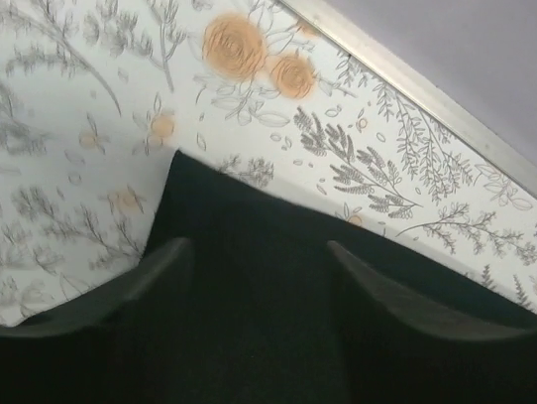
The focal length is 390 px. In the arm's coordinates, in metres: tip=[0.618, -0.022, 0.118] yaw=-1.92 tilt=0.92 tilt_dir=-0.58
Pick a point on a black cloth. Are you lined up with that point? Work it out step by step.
Black cloth: at (256, 369)
Going straight down, the gripper lands at: (213, 233)
Gap right in the picture ~ 0.028 m
Gap up in the picture ~ -0.087 m
Picture right, in the arm's axes = (cos(yaw), sin(yaw)) = (cos(-1.92), sin(-1.92)) = (-0.342, -0.940)
Picture up, in the arm's axes = (-sin(yaw), cos(yaw)) = (0.940, -0.342)
Move = gap right * picture right + gap up * picture up = 0.028 * (-0.342, -0.940) + (-0.087) * (0.940, -0.342) = (-0.091, 0.003) m
Goal = tip + move = (0.618, -0.022) + (-0.091, 0.003) = (0.527, -0.019) m
Length of the move = sqrt((-0.091)**2 + 0.003**2) = 0.091 m
Lined up (within 0.02 m)? 0.091 >= 0.02, so no
